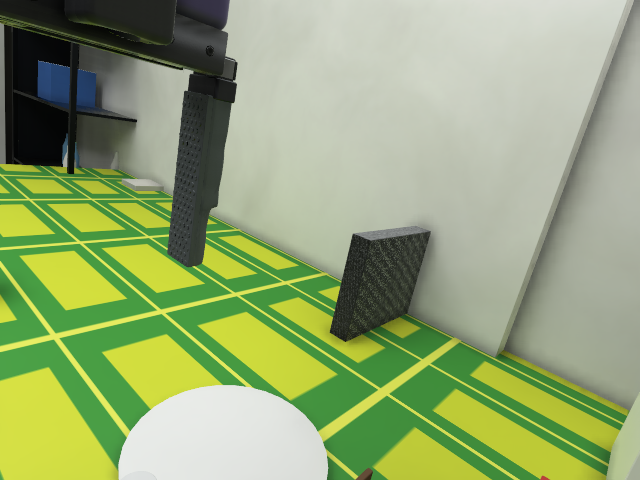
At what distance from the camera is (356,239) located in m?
0.886

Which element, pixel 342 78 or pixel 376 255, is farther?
pixel 342 78

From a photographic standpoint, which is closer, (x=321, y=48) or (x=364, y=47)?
(x=364, y=47)

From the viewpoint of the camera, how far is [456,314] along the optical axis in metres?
1.065

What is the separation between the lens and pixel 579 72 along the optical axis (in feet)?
2.783

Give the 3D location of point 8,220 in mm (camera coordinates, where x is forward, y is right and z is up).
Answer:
(1216, -941, 59)

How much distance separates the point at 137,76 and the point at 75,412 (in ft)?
6.229

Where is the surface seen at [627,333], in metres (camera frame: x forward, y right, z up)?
(0.889, 0.680, -0.207)

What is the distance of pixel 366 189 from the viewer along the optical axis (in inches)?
47.76

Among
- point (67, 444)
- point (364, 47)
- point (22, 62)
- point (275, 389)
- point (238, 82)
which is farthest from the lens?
point (22, 62)

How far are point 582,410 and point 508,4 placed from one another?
3.006 ft

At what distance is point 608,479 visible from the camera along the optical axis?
646 mm

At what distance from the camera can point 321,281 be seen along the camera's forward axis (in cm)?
126.0

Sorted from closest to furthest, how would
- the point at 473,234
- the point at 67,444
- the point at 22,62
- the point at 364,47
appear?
the point at 67,444 → the point at 473,234 → the point at 364,47 → the point at 22,62

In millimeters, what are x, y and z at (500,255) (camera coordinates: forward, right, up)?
(981, 440, -38)

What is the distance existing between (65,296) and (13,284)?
0.389 ft

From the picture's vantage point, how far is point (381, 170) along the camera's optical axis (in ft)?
3.853

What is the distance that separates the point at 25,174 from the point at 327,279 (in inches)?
56.81

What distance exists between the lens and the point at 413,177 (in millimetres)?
1111

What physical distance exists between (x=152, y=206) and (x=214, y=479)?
54.11 inches

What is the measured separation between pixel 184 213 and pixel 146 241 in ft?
3.778

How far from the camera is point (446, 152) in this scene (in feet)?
3.431

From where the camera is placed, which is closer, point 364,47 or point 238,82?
point 364,47
